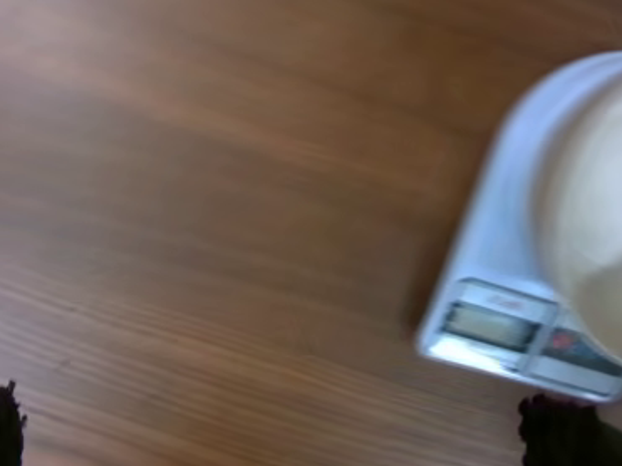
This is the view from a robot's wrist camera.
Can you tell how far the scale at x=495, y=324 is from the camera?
36.1 cm
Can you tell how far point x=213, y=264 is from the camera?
35.2 cm
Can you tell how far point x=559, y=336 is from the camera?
36.7 cm
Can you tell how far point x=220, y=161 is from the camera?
33.8 cm
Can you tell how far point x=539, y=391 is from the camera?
39.9 cm
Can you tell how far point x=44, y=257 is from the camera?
34.0 cm
